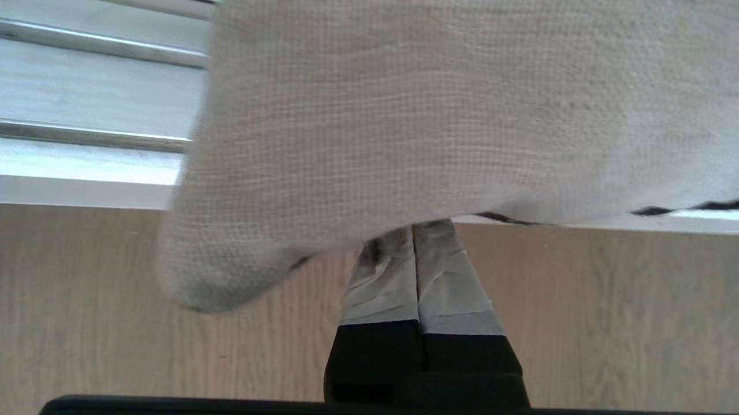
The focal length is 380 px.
How far off is the surface at (97,270) from whoever took this picture (mm)? Use a full sentence. From where the picture was taken, the surface at (97,270) is about 246mm away.
Not the pixel distance, the real one: how far is the surface at (622,302) from the surface at (700,347) (mm)? Use a full sentence. A string stretched from the surface at (622,302) to the surface at (700,347) would measure 154mm.
depth check: the surface at (623,283) beyond the surface at (78,195)? Return a boolean. true
Out of the surface at (28,73) and the surface at (700,347), which one is the farther away? Use a full sentence. Of the two, the surface at (28,73) and the surface at (700,347), the farther is the surface at (700,347).
Tell me: the surface at (298,374) or the surface at (622,302), which is nearer the camera? Use a full sentence. In the depth comparison of the surface at (298,374) and the surface at (622,302), the closer one is the surface at (298,374).
Next, the distance between the surface at (298,374) and the surface at (623,283). I need it in mm. Use a full sentence. The Euclidean distance from the surface at (298,374) to the surface at (623,283) measures 347mm.
